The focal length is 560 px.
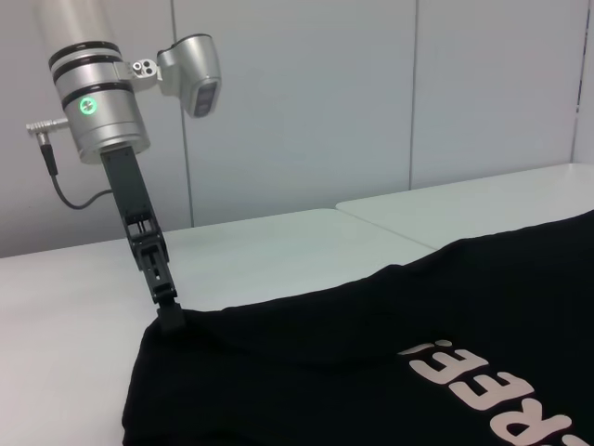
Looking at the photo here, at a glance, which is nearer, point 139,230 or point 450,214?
point 139,230

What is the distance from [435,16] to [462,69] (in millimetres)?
111

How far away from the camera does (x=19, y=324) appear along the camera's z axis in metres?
0.532

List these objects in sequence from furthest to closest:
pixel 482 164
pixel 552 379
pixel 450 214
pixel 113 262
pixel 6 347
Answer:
pixel 482 164, pixel 450 214, pixel 113 262, pixel 6 347, pixel 552 379

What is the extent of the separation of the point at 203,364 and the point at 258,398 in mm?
65

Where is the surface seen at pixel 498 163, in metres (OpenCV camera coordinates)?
(0.386, -0.120, 1.116)

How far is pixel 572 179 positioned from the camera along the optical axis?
41.57 inches

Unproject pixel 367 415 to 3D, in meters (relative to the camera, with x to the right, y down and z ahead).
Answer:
(0.042, 0.124, 0.367)

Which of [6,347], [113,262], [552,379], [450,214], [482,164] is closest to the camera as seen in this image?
[552,379]

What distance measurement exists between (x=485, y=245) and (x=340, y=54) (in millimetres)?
405

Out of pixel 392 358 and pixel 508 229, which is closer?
pixel 392 358

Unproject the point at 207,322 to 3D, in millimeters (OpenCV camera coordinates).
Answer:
(-83, 86, 488)

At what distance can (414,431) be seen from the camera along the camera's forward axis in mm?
350

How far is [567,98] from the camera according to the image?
3.762ft

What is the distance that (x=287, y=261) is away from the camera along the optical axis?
0.675 metres

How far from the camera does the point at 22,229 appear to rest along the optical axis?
2.564 ft

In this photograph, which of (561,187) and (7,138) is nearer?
(7,138)

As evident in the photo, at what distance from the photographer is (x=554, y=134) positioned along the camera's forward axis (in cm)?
115.9

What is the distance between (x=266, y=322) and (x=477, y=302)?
0.202m

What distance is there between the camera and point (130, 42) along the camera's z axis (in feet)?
2.543

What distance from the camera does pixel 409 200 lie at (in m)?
0.955

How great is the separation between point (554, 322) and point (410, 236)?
28.3cm

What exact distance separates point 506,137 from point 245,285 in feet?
2.354
